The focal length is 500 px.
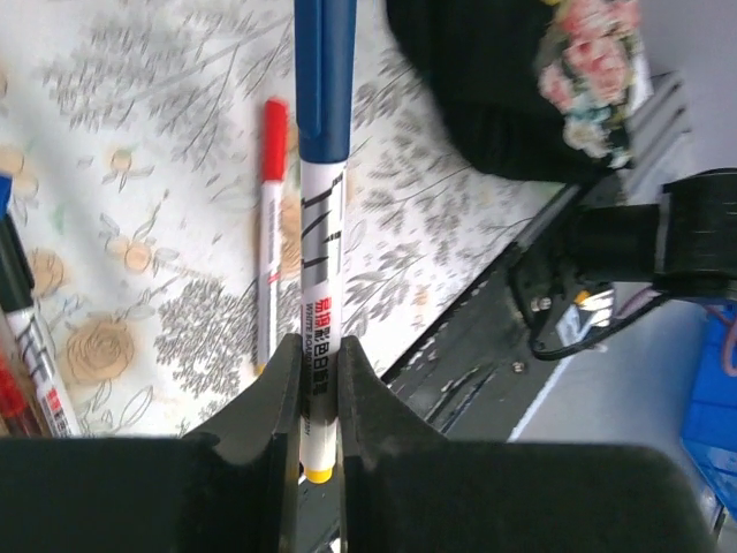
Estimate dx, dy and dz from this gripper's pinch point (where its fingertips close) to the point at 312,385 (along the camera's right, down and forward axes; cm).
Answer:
(0.1, 0.6, -2.5)

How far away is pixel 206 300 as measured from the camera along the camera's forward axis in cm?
23.3

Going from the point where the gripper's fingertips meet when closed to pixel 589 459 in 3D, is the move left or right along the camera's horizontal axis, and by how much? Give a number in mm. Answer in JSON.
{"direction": "right", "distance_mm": 29}

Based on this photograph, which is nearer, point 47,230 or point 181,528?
point 181,528

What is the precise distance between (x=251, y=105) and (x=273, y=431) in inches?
8.19

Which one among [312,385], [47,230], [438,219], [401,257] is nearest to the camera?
[312,385]

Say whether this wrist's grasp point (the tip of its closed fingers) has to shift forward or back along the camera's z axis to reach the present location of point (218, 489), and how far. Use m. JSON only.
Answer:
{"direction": "back", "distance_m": 0.112}

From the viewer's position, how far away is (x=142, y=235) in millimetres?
212

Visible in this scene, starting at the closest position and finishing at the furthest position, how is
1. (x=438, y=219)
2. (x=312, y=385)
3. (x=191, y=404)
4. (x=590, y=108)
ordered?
(x=312, y=385) < (x=191, y=404) < (x=438, y=219) < (x=590, y=108)

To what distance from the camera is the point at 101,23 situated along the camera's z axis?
20.0cm

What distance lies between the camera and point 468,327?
36.1 centimetres

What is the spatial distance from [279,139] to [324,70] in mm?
164

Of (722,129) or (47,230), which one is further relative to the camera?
(722,129)

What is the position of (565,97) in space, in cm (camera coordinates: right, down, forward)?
(15.7, -14.4, 41.0)

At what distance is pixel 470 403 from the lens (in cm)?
36.2

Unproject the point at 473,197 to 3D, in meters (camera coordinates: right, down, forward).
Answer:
(0.075, -0.057, 0.367)

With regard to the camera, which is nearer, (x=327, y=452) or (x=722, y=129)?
(x=327, y=452)

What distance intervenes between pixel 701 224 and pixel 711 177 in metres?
0.032

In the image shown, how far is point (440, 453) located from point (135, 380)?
0.211 metres

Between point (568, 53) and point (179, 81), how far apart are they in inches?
12.88

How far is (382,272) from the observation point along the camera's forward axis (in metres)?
0.309

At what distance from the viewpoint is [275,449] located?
6.7 centimetres

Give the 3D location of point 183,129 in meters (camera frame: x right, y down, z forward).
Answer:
(-0.086, -0.068, 0.224)

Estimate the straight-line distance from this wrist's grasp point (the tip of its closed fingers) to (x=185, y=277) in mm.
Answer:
107

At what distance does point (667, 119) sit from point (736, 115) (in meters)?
0.081

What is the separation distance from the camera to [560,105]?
1.265 feet

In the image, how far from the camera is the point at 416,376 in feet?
1.078
